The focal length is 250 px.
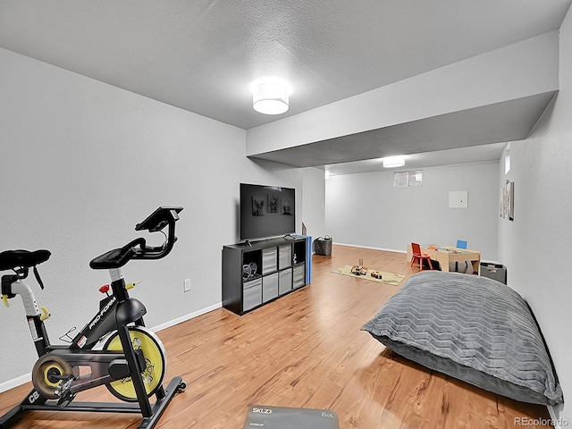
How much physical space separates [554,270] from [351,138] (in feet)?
5.79

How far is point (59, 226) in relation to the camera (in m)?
1.97

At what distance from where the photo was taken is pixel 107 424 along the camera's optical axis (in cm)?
151

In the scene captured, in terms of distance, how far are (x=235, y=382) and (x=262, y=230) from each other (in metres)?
1.97

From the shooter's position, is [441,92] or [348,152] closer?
[441,92]

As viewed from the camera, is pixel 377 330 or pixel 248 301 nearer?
pixel 377 330

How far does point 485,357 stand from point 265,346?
66.9 inches

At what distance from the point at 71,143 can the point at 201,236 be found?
1.46 metres

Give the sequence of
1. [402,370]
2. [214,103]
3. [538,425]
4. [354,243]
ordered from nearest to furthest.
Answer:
[538,425], [402,370], [214,103], [354,243]

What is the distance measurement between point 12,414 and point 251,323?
1801 millimetres

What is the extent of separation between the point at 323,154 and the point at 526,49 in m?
1.99

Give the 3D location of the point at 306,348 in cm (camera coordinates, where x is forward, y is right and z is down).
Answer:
(232, 19, 125)

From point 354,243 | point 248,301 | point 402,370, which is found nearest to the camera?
point 402,370

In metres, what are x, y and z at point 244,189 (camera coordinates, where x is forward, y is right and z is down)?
(3.24, -0.54, -0.32)

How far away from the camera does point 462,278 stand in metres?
2.54

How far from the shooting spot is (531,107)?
1.73 metres

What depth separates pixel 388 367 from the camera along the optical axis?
204 cm

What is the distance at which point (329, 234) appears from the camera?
8.49 metres

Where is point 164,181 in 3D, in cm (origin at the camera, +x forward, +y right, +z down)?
(261, -128, -34)

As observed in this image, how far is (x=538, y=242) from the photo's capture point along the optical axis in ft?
6.13

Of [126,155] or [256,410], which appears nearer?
[256,410]

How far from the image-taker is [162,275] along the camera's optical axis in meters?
2.60

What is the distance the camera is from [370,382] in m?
1.86
